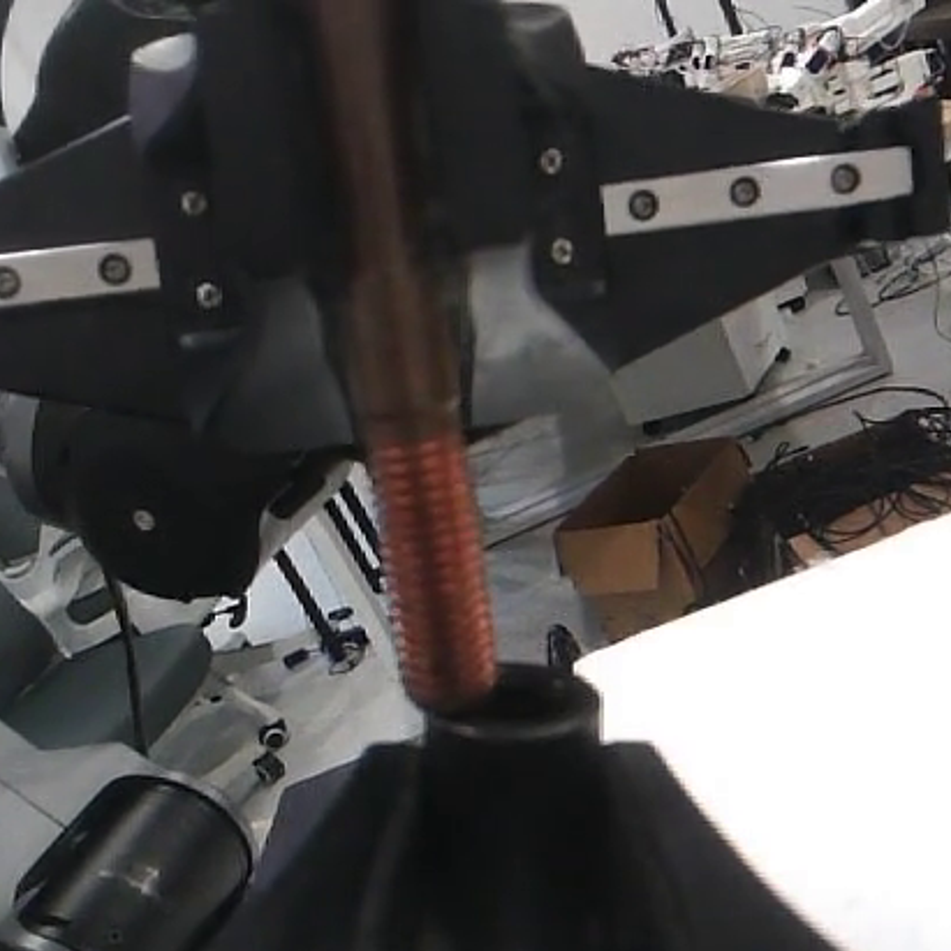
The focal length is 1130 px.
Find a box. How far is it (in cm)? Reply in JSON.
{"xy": [642, 542], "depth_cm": 209.1}
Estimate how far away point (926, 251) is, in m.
3.392
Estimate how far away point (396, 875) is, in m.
0.089
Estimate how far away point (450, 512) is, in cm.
9.9
